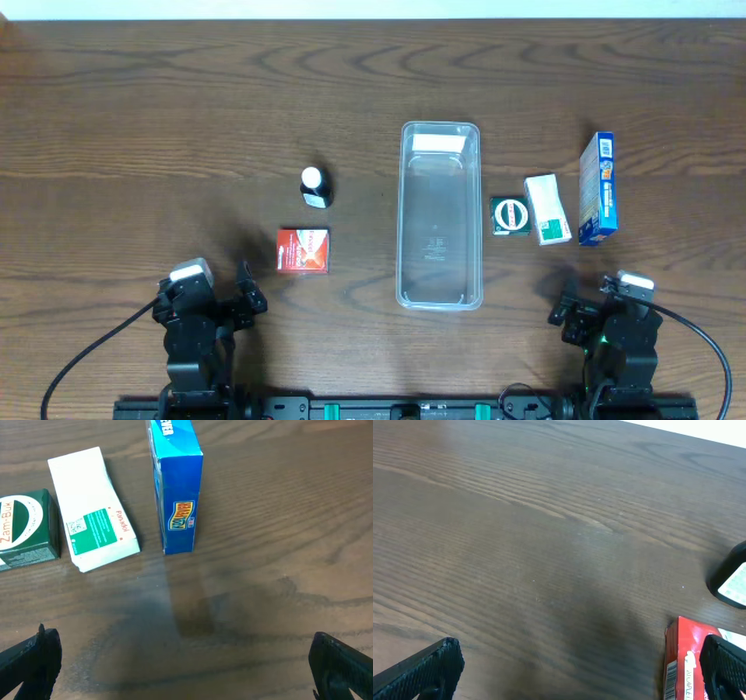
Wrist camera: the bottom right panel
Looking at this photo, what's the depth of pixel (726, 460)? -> ~0.449 m
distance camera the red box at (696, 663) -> ~0.081 m
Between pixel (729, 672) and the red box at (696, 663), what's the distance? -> ~0.019 m
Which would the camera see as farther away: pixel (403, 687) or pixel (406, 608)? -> pixel (406, 608)
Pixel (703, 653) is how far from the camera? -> ~0.077 m
